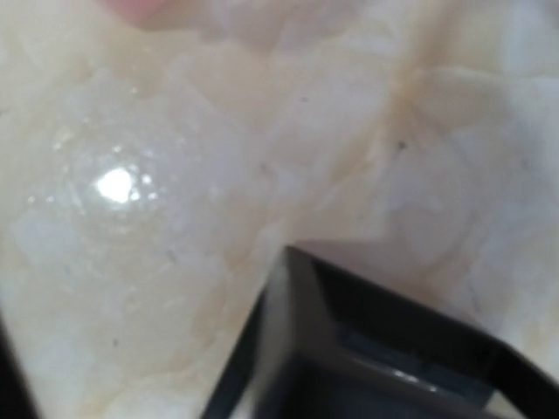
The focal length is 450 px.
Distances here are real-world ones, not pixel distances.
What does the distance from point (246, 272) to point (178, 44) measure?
0.200 ft

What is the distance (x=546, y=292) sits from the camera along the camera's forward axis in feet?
0.369

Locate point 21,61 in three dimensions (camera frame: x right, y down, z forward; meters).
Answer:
(-0.070, -0.041, 0.110)

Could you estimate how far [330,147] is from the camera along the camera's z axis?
0.362ft

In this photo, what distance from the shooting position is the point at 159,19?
0.108 m

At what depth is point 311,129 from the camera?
0.362ft

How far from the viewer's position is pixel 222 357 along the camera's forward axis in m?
0.114

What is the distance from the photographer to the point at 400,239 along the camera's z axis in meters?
0.111

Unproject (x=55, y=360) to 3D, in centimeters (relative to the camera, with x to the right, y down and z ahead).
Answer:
(-6.2, 4.3, 11.5)

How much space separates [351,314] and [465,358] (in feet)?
0.109

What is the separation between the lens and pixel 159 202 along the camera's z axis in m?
0.112

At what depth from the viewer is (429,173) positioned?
0.362 feet

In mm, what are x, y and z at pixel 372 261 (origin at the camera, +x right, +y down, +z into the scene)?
(25, 13, 111)

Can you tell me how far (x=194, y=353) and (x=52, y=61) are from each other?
0.287ft

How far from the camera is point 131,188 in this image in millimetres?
112

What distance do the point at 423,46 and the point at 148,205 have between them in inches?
3.23

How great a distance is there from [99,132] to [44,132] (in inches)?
0.63

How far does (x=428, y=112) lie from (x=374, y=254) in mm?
39
